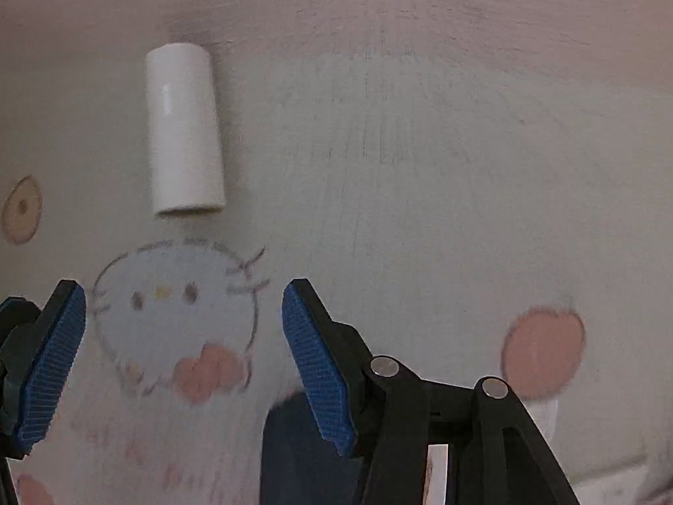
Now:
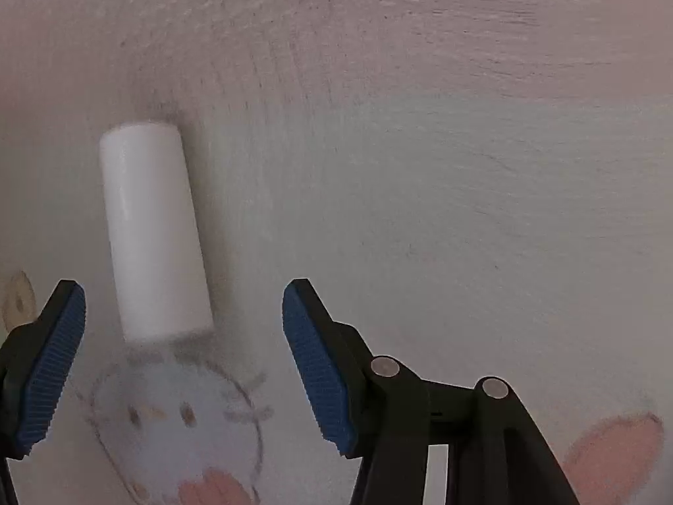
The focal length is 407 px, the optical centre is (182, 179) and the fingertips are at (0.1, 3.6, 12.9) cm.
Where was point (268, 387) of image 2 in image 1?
[267, 259]
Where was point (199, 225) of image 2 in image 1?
[218, 132]
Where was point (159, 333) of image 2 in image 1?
[176, 208]
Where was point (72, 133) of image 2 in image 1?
[102, 56]
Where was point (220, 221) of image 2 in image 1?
[237, 129]
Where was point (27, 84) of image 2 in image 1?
[71, 6]
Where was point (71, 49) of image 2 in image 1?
out of view
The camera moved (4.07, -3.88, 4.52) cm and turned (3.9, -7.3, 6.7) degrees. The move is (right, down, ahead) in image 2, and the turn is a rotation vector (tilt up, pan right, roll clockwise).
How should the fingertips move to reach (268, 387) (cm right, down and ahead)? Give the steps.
In image 1: (267, 259)
Lens distortion: too large to triangulate
Depth by eye: about 15.8 cm
Right of the camera: about 3.7 cm
Down from the camera: about 9.0 cm
From the fingertips = (right, down, depth) - fingertips = (3.7, 9.0, 15.8) - (0.1, 3.6, 12.9) = (3.6, 5.4, 2.9) cm
Between the fingers? no
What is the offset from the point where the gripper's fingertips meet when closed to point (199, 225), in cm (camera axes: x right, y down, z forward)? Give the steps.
In image 1: (218, 132)
Lens distortion: small
Without the rotation = (218, 132) rotated by (-3.9, 7.3, -6.7) degrees = (266, 152)
Parallax in y = 152 - 225 = -73 px
Pixels from centre = 152 - 179 = -27 px
Depth = (focal length * move down - pixels from centre * move ahead) / parallax = (407 * (-3.88) - (-27) * 4.52) / (-73) = (-1579.16 - (-122.04)) / (-73) = -1457.12 / (-73) = 20.0 cm
Right of the camera = (x - centre x) * depth / focal length = (199 - 182) * 20.0 / 407 = 0.8 cm
Down from the camera = (y - centre y) * depth / focal length = (225 - 179) * 20.0 / 407 = 2.3 cm
From the fingertips = (right, down, depth) - fingertips = (0.8, 2.3, 20.0) - (0.1, 3.6, 12.9) = (0.7, -1.3, 7.1) cm
Between the fingers? no
